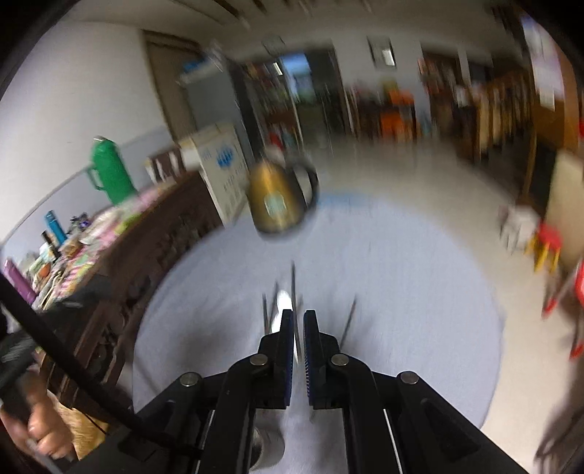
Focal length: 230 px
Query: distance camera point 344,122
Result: It's 3853 millimetres away.
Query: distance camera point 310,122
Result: It's 4190 millimetres away.
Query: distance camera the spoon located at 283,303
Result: It's 451 millimetres away.
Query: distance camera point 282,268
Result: It's 543 millimetres away.
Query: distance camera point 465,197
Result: It's 1657 millimetres away.
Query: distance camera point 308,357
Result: It's 89 millimetres away.
